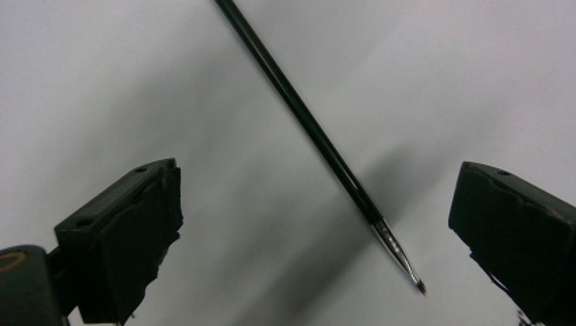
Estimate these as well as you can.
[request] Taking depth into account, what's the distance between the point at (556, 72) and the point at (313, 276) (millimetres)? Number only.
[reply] 123
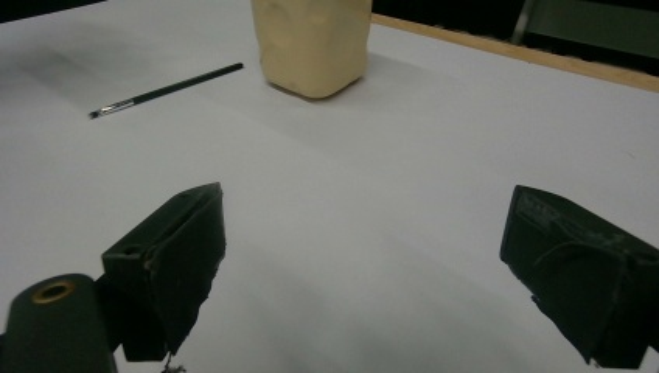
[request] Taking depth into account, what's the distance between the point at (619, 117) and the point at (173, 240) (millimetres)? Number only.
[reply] 357
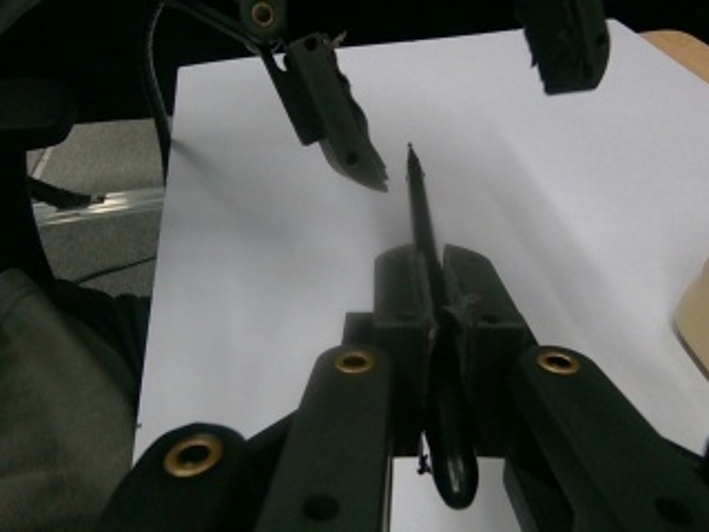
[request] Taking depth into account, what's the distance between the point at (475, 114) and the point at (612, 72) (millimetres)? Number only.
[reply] 167
